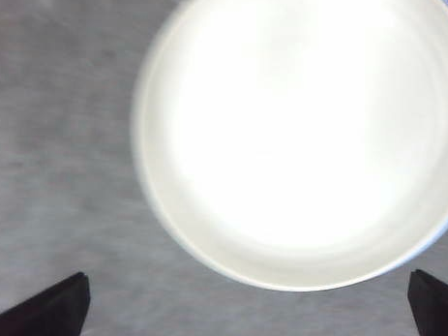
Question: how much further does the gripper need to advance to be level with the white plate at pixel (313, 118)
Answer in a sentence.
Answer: The forward distance from the fingertips along the approach axis to the white plate at pixel (313, 118) is 17.8 cm.

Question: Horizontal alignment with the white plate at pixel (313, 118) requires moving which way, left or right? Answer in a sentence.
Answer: Relative to my fingers, the white plate at pixel (313, 118) is on my right.

